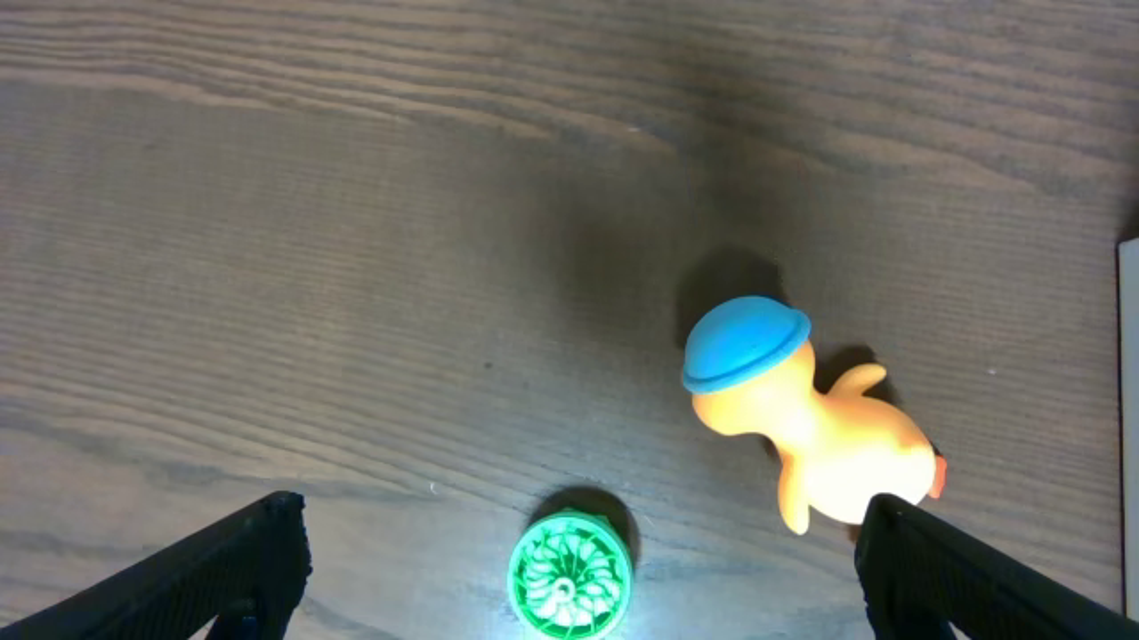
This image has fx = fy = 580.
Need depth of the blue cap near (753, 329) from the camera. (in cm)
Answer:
21.4 cm
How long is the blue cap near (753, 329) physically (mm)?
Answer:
47 mm
